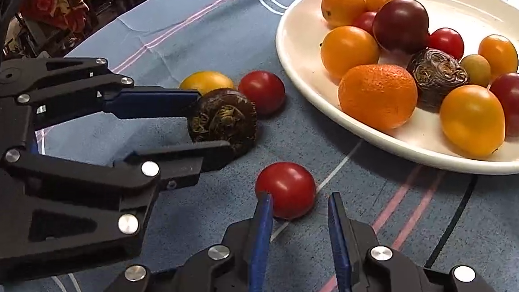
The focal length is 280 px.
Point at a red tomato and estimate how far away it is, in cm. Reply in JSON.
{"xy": [286, 190], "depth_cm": 12.8}
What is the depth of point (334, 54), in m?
0.17
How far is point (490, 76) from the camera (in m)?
0.16
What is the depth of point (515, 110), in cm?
12.7
